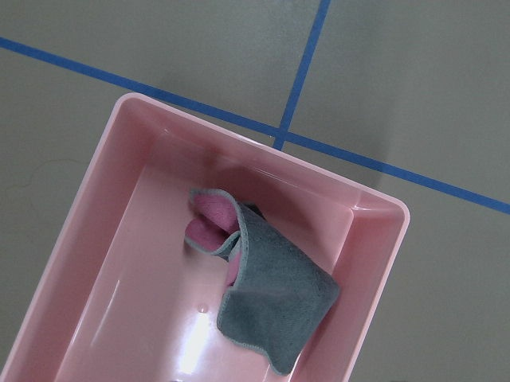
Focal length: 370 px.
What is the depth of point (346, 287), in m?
0.346
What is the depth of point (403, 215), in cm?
29.0
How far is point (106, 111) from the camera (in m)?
0.384
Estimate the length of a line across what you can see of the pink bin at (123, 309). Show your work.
Physical span ≈ 24.6 cm
Edge pixels: (60, 233), (357, 354)
Span in pixels = √((357 - 60)² + (354 - 233)²) = 321 px
